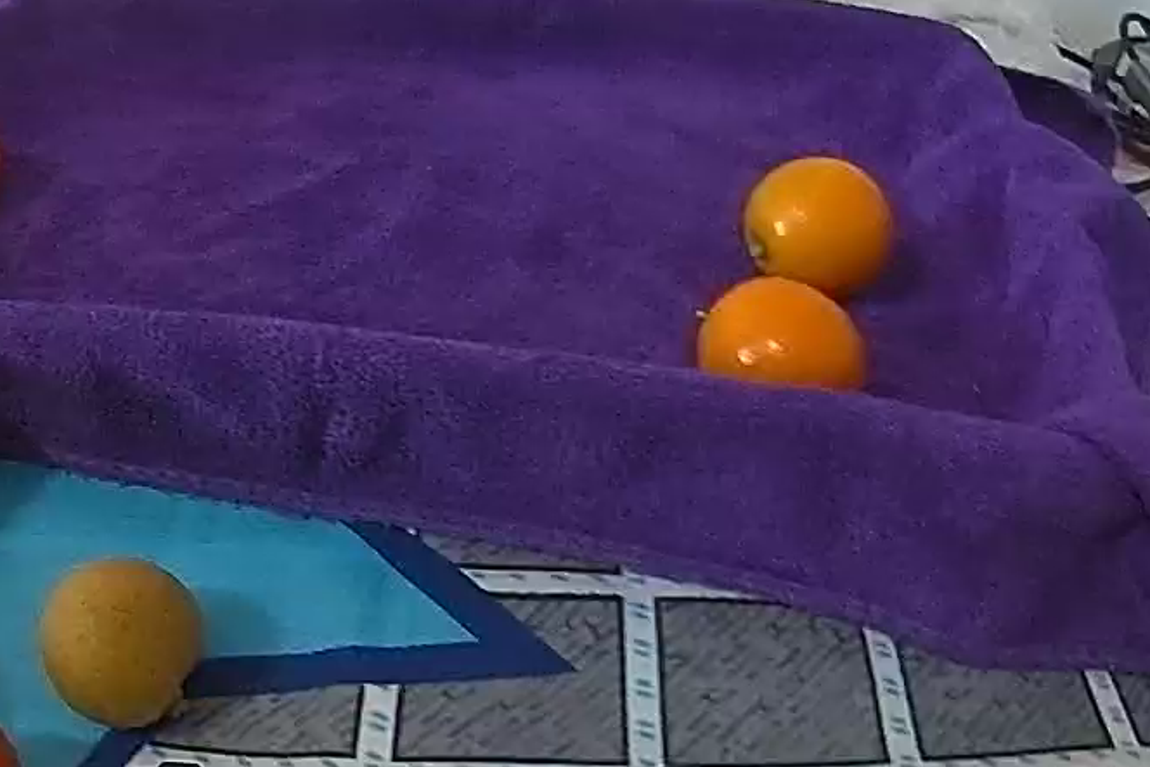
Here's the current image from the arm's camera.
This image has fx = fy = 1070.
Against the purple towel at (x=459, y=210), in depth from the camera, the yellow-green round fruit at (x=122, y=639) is closer.
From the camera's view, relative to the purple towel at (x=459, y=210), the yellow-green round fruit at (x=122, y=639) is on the left.
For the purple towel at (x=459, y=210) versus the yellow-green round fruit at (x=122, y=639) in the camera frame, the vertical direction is up.
